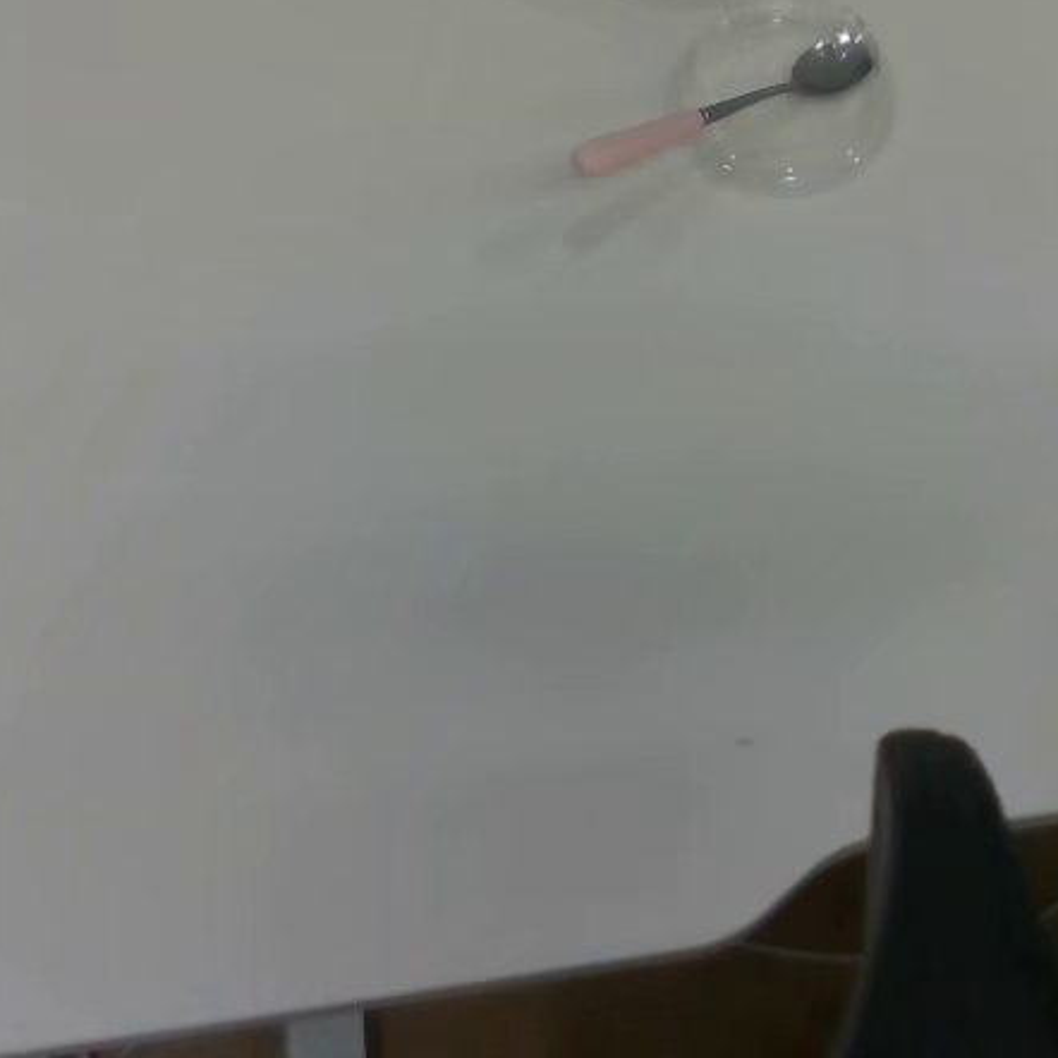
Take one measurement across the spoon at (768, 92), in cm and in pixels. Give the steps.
Real span ≈ 12.7 cm
Opposite edges: (581, 174), (869, 49)
Apparent span = √((869 - 581)² + (174 - 49)²) = 314 px
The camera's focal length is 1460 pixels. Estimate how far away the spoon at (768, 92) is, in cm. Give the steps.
Distance from the camera = focal length × real span / apparent span = 1460 × 12.7 / 314 = 59.1 cm
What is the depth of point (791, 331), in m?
0.54
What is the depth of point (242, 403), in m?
0.53
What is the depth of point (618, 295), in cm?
54.7
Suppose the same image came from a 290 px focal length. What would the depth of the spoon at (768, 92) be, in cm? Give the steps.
Distance from the camera = focal length × real span / apparent span = 290 × 12.7 / 314 = 11.7 cm
